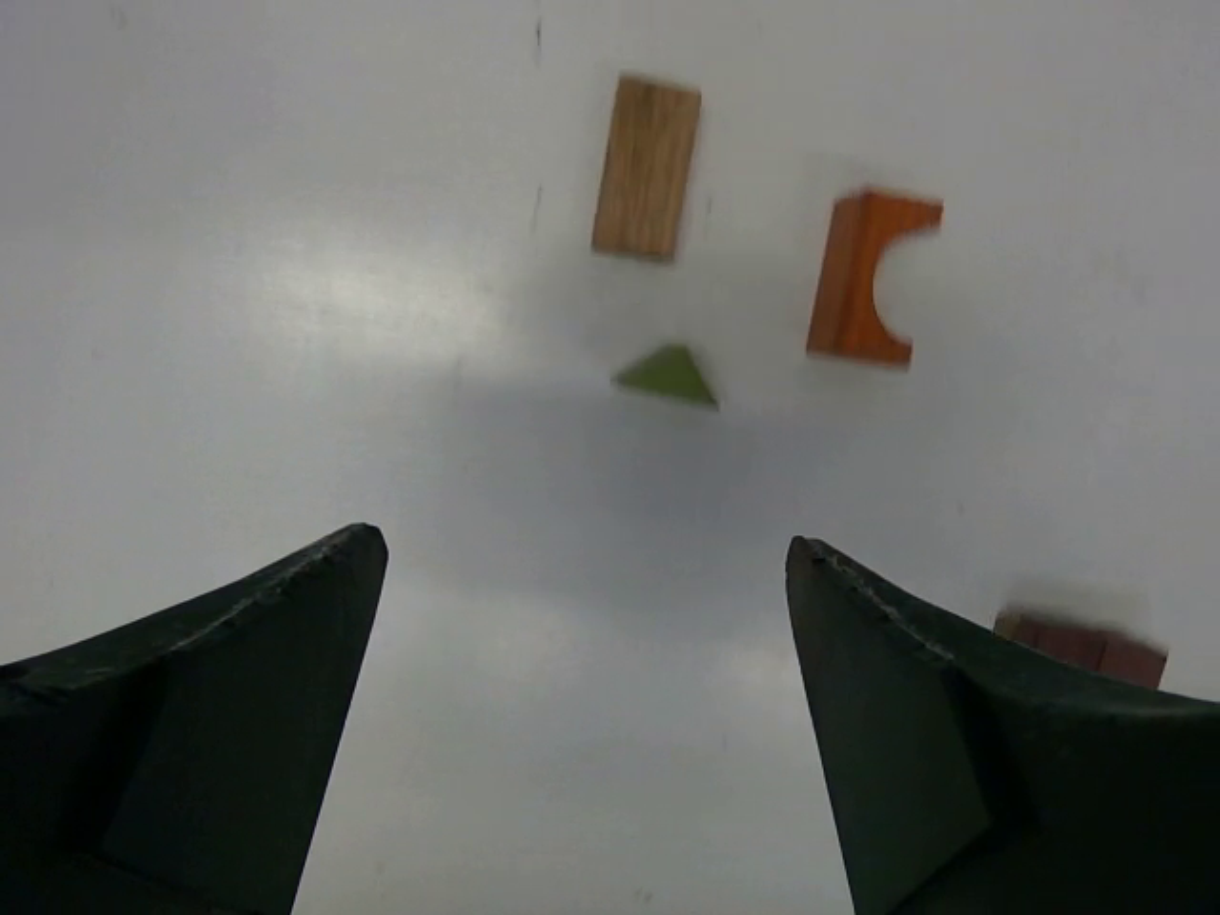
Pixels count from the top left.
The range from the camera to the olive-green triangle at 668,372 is 29.5 cm.
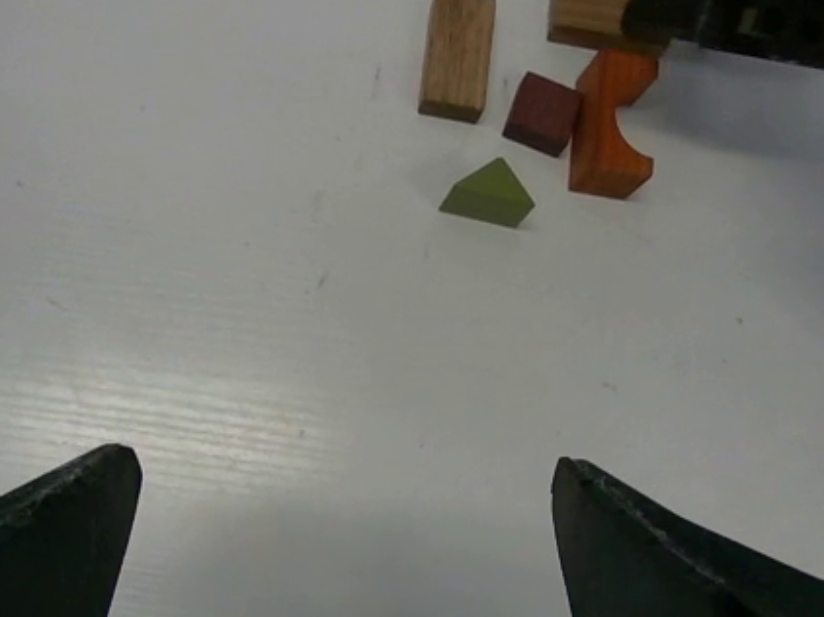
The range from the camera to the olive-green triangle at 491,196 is 33.8 cm.
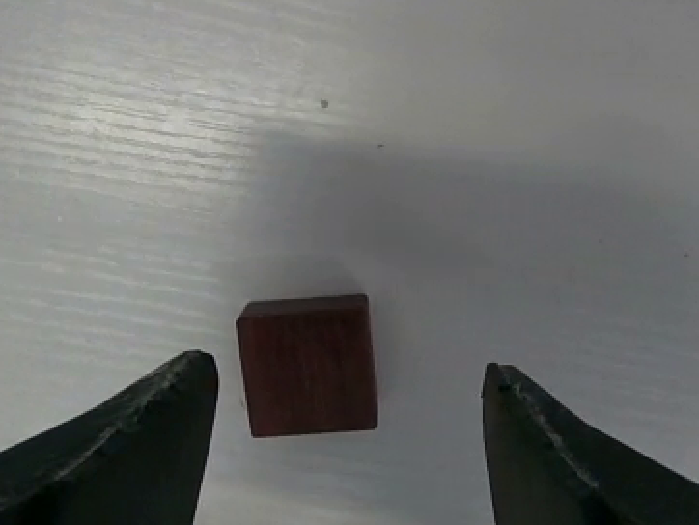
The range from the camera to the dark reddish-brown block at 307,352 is 17.4 cm.
